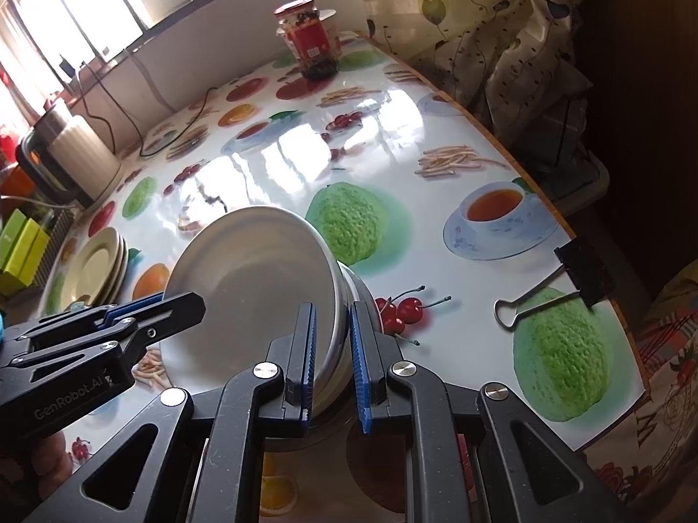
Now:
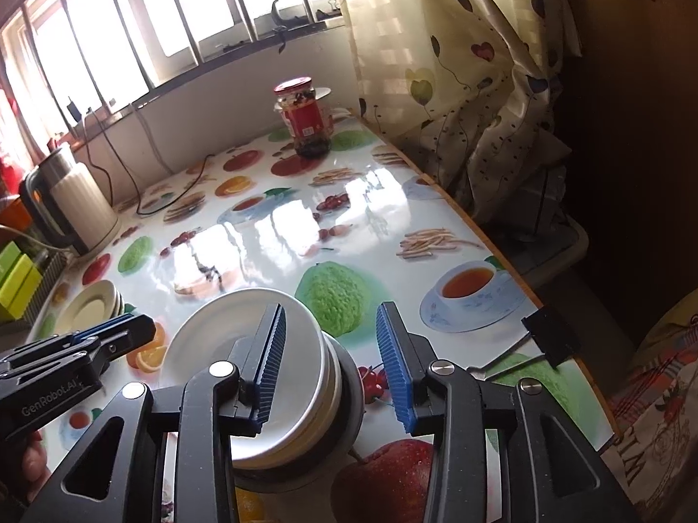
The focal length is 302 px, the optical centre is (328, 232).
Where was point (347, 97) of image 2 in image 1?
[354, 19]
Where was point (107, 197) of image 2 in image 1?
[108, 145]
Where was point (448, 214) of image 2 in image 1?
[469, 131]
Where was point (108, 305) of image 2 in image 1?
[111, 252]
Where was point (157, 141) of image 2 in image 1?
[156, 82]
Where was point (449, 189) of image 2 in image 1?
[468, 108]
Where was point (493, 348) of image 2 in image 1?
[525, 281]
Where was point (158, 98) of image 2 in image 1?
[153, 39]
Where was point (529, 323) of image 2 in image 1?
[562, 255]
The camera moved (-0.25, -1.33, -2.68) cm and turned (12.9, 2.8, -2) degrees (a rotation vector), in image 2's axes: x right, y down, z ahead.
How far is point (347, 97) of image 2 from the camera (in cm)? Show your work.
In image 1: (354, 19)
Lens distortion: too large to triangulate
Depth by eye ≈ 69.4 cm
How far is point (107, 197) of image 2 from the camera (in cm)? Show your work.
In image 1: (108, 145)
Lens distortion: too large to triangulate
Depth by eye ≈ 66.9 cm
